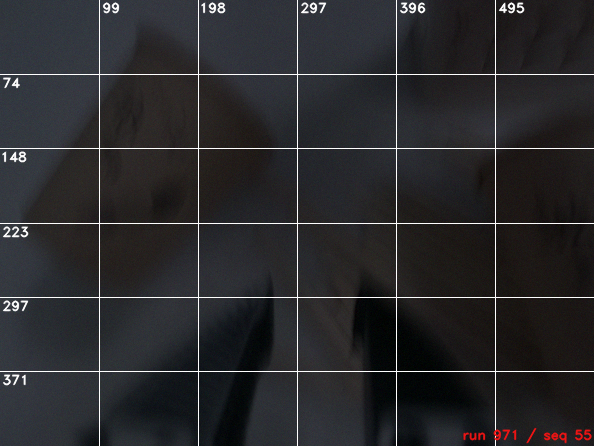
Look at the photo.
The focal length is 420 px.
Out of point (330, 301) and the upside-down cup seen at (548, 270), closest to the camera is the upside-down cup seen at (548, 270).
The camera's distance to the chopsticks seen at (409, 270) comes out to 15.9 cm.
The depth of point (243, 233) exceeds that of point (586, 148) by 7.1 cm.
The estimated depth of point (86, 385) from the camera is 16.1 cm.
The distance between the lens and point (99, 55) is 22.3 cm.
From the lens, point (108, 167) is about 13.4 cm away.
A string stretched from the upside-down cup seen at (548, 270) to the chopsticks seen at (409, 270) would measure 5.2 cm.
